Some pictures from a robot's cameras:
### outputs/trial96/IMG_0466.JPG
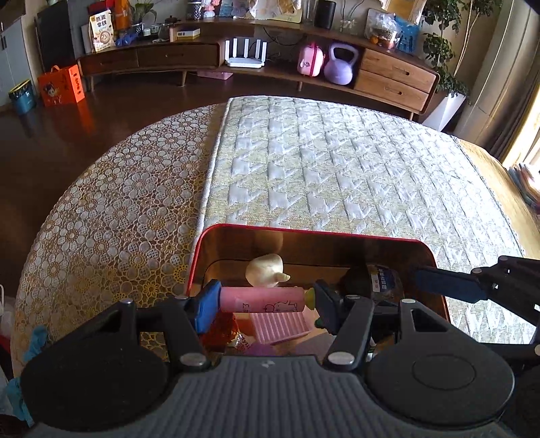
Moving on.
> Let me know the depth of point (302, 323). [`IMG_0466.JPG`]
178 millimeters
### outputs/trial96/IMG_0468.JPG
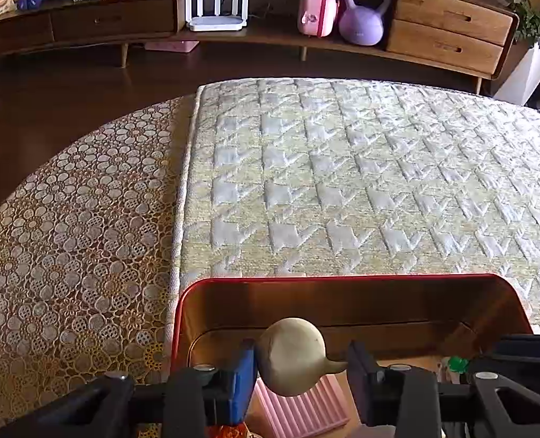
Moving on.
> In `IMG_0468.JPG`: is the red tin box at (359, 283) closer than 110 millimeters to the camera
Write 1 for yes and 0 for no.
0
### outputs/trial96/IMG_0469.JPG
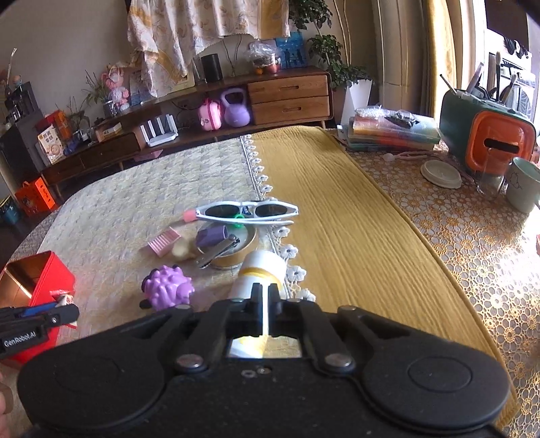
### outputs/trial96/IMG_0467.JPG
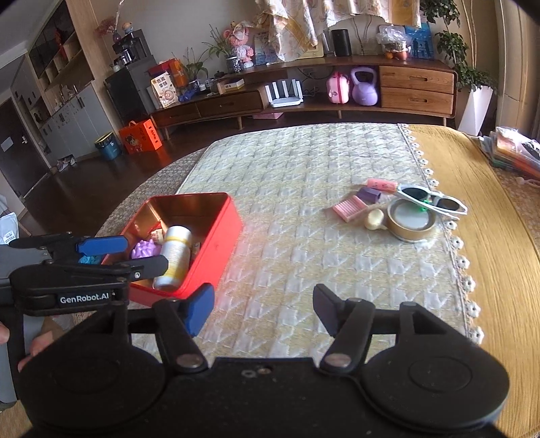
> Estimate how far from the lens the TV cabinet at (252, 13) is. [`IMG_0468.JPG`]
1617 millimeters
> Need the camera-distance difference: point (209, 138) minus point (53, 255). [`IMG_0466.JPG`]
135 millimeters
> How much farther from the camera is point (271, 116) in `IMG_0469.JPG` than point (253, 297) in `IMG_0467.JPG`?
1173 millimeters
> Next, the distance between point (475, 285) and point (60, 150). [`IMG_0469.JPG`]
2614 millimeters
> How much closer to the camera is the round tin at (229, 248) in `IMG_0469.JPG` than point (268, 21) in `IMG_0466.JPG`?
915 millimeters
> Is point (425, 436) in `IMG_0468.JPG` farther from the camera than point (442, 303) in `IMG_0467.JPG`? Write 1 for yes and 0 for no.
0
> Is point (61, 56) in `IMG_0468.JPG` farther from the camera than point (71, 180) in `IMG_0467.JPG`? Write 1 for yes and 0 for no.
0
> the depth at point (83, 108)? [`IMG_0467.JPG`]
2232 millimeters
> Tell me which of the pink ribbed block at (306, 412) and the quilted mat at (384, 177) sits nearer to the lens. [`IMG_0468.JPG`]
the pink ribbed block
